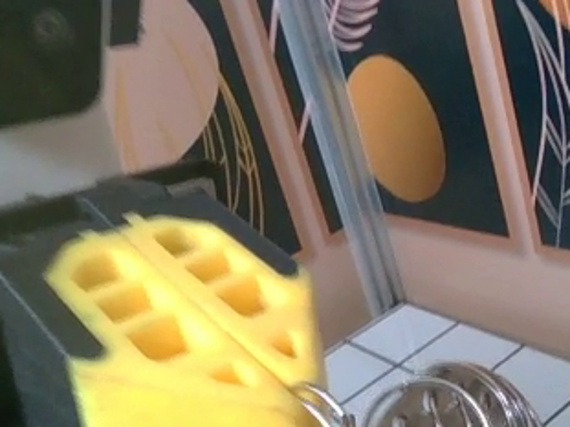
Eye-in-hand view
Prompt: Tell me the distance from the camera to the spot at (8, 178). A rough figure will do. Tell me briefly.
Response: 0.17 m.

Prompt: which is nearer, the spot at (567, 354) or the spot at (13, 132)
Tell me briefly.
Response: The spot at (13, 132), I think.

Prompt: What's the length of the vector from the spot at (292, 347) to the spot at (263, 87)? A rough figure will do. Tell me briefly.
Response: Straight line: 0.76 m.

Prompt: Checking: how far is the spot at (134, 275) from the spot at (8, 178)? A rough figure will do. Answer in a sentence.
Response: That's roughly 0.05 m.

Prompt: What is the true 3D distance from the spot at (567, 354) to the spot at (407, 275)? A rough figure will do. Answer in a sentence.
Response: The distance is about 0.26 m.

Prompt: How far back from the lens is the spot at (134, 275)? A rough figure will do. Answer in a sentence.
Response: The spot at (134, 275) sits about 0.14 m away.

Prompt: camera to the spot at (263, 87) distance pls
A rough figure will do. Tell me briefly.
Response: Around 0.86 m.

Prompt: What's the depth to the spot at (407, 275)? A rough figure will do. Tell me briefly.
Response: 0.94 m, roughly.

